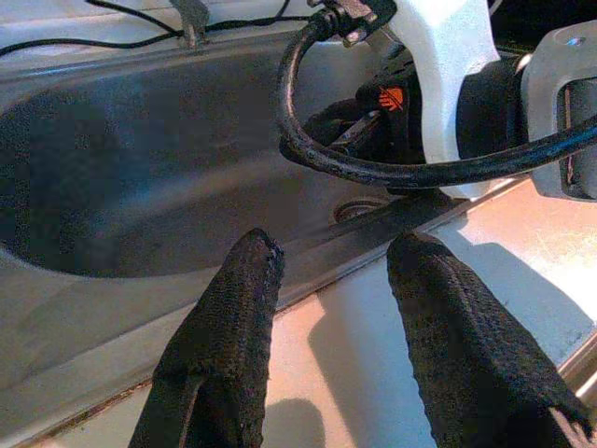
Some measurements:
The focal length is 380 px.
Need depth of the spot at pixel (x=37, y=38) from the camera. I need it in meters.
0.41m
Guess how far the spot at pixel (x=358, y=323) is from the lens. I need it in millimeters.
134mm
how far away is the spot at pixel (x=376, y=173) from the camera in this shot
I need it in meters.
0.10m
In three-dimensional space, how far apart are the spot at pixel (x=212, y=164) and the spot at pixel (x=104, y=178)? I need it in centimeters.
14cm
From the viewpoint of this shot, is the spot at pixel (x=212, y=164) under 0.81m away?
Yes
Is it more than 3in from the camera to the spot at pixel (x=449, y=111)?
Yes
